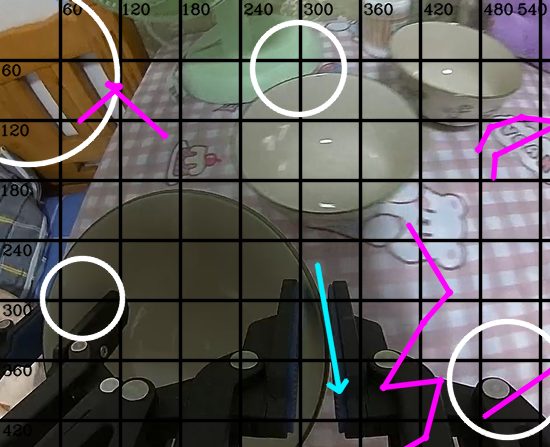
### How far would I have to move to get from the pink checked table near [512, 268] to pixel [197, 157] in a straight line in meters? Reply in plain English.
The vector from the pink checked table near [512, 268] to pixel [197, 157] has a length of 0.287 metres.

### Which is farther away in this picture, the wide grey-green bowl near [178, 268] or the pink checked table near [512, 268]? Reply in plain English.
Seen from the camera, of the wide grey-green bowl near [178, 268] and the pink checked table near [512, 268] the further one is the pink checked table.

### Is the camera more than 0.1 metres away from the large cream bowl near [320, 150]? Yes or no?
Yes

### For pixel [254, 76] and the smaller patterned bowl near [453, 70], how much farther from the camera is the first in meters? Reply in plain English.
In this image, pixel [254, 76] is behind the smaller patterned bowl near [453, 70] by roughly 0.057 metres.

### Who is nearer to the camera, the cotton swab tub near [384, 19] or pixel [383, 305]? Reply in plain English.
Comparing how far the cotton swab tub near [384, 19] and pixel [383, 305] are from the camera, the nearer is pixel [383, 305].

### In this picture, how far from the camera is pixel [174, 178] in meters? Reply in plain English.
Pixel [174, 178] has a depth from the camera of 0.312 metres.

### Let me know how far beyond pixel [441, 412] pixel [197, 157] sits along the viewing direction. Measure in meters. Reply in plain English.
Measured from the camera, pixel [197, 157] sits behind pixel [441, 412] by 0.263 metres.

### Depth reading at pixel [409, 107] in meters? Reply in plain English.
From where the picture was taken, pixel [409, 107] is about 0.217 metres away.

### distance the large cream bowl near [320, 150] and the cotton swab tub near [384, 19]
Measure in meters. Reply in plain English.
Straight-line distance, the large cream bowl near [320, 150] to the cotton swab tub near [384, 19]: 0.182 metres.

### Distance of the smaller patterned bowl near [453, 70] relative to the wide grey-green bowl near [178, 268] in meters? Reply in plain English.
The distance from the wide grey-green bowl near [178, 268] to the smaller patterned bowl near [453, 70] is 0.304 metres.

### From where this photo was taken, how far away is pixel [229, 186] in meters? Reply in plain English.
The estimated depth of pixel [229, 186] from the camera is 0.297 metres.

